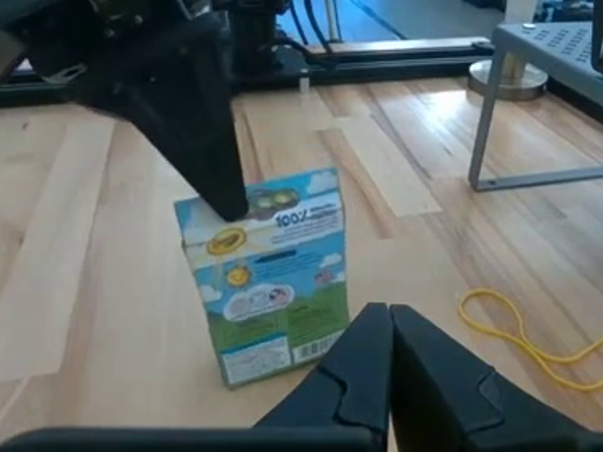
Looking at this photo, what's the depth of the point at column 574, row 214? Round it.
roughly 41 cm
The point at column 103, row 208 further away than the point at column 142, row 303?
yes
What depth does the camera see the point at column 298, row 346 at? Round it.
roughly 28 cm
